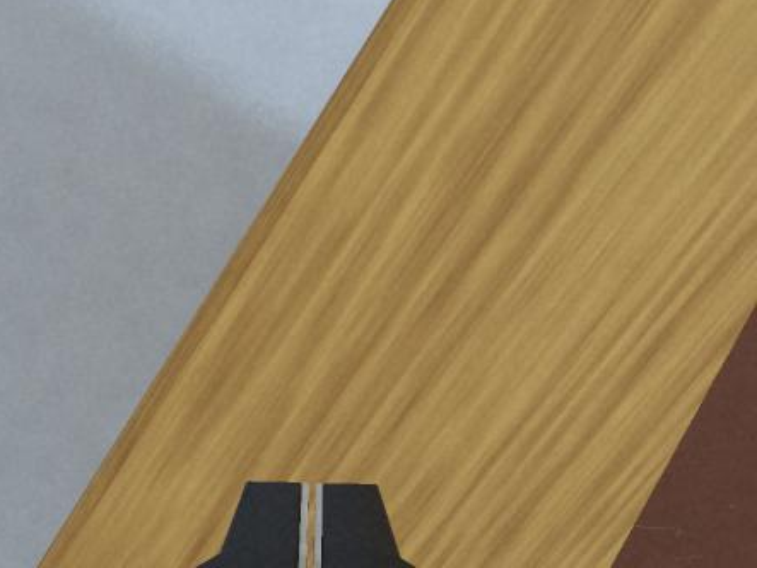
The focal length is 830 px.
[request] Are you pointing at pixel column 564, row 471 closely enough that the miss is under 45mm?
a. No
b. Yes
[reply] a.
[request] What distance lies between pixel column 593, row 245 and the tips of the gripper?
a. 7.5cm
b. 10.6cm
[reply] b.
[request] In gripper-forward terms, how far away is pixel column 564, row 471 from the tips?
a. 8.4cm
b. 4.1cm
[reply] a.
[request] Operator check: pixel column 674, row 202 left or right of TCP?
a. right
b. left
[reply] a.
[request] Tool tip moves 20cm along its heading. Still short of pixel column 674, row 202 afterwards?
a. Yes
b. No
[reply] b.
